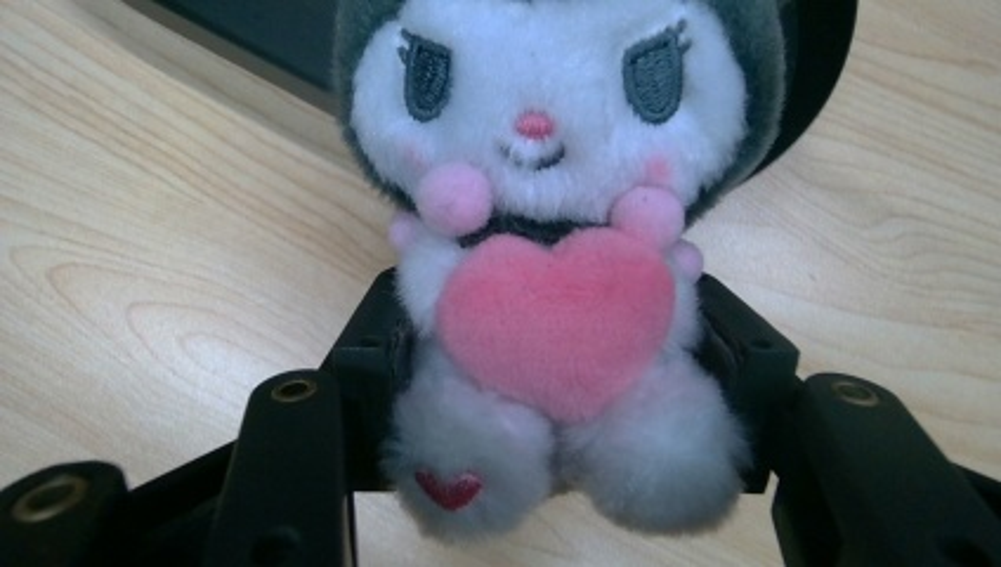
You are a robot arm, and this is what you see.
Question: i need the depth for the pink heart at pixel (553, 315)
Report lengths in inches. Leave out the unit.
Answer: 2.2

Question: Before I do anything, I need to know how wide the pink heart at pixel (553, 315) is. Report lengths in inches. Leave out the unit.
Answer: 0.9

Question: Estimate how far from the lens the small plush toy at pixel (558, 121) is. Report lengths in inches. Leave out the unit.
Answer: 2.3

